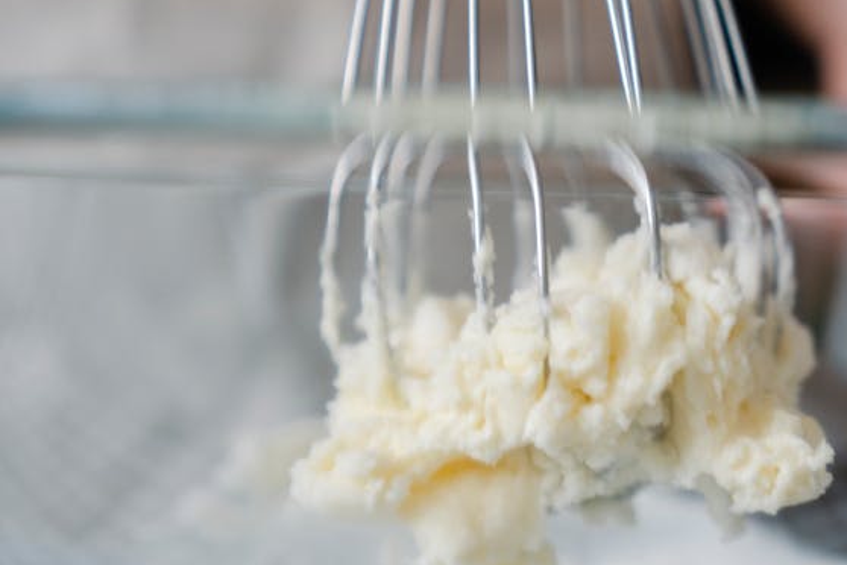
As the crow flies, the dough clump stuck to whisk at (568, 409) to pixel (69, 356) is 0.102 m.
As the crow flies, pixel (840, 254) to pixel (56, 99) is 0.137 m.
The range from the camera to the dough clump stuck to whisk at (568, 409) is 0.348 m.
